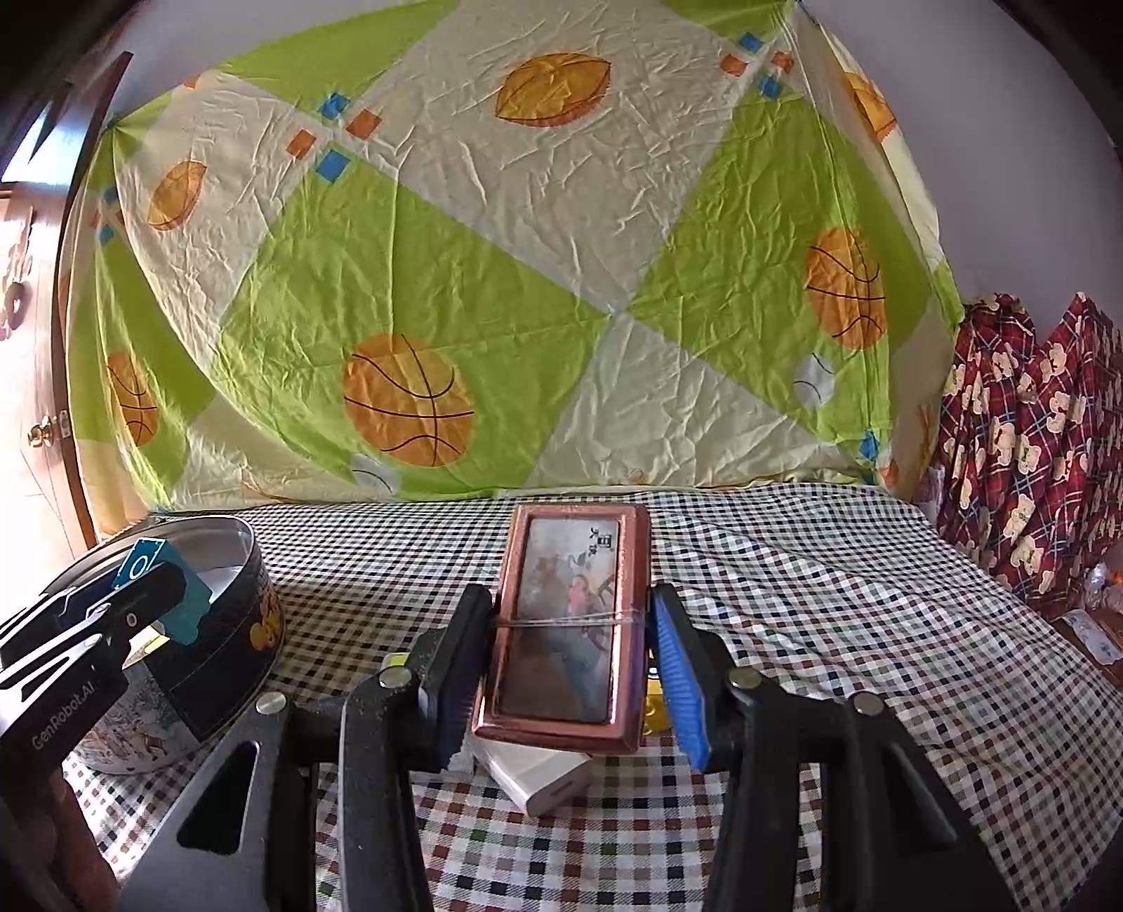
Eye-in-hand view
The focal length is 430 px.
Depth from the camera, the checked cloth at (x=836, y=590) as reference: is the framed pic farther or closer?
=> closer
Which direction, right or left, would a robot push the checked cloth at (x=836, y=590) to get it to the framed pic?
=> left
From this view, does the framed pic appear narrower than 8 cm? Reply YES or NO.
=> YES
